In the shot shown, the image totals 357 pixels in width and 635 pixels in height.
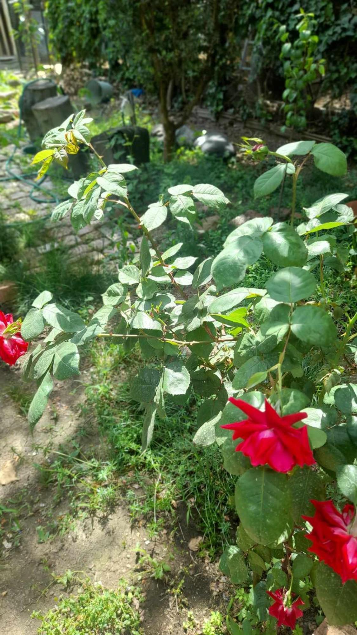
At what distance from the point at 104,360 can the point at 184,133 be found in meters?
3.58

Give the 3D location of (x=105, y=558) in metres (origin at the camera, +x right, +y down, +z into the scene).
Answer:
(-0.27, 0.88, 1.65)

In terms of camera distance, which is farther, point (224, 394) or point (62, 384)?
point (62, 384)

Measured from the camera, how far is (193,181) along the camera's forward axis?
3.71 m

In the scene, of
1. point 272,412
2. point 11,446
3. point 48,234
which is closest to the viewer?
point 272,412

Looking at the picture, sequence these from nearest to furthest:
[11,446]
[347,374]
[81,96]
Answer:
[347,374], [11,446], [81,96]

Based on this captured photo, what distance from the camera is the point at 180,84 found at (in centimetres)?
605

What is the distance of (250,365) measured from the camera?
879 millimetres

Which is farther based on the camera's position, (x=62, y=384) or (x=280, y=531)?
(x=62, y=384)

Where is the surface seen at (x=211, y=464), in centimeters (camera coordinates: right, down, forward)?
(13, 57, 176)

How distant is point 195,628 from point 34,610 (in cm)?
55

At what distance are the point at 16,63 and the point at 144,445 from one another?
10438 mm

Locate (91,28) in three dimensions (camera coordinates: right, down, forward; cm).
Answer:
(-131, -436, 682)

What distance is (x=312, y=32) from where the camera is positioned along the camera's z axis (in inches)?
159

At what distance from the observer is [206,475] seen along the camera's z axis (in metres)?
1.72

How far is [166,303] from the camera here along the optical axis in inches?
51.3

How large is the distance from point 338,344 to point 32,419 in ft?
2.43

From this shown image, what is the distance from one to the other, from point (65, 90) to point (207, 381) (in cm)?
771

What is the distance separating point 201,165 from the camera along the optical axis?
13.2ft

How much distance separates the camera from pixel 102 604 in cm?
147

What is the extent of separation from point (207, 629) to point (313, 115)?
4902 mm

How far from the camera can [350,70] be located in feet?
13.6
